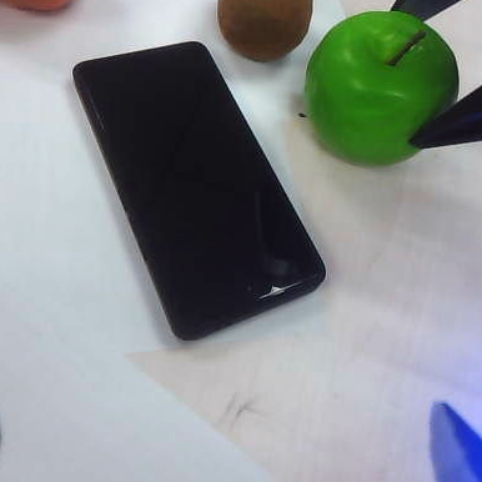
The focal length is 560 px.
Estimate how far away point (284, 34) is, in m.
0.331
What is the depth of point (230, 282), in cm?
26.8
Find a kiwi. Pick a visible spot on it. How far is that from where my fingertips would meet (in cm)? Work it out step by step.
Where the fingertips would meet: pixel (209, 410), depth: about 9.5 cm
Kiwi: pixel (266, 1), depth: about 32.0 cm
Forward = object depth - fingertip depth = 32.0 - 9.5 = 22.5 cm
Right of the fingertips: about 1.0 cm
Down from the fingertips: about -14.1 cm
Straight-line distance = sqrt(forward^2 + right^2 + down^2) = sqrt(22.5^2 + 1.0^2 + (-14.1)^2) = 26.6 cm
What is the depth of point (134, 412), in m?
0.239
